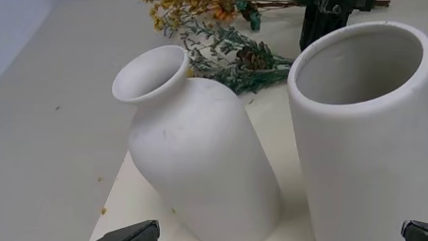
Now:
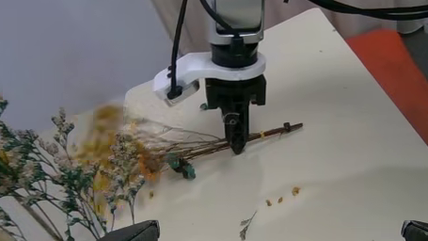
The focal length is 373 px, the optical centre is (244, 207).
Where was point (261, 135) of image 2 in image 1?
out of view
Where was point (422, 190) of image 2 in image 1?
out of view
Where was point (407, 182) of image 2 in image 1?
out of view
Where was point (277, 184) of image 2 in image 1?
hidden
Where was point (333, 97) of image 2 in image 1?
out of view
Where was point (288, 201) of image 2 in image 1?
hidden
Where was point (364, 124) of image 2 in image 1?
out of view
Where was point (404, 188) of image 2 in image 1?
out of view
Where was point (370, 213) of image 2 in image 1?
out of view
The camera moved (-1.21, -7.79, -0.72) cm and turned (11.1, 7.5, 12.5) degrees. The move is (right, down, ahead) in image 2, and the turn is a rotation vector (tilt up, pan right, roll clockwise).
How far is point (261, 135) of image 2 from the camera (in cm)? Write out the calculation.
Match in image 1: out of view, so can't triangulate
Estimated depth ≈ 47.6 cm
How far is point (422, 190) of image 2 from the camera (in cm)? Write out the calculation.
Match in image 1: out of view, so can't triangulate
Estimated depth ≈ 33.9 cm
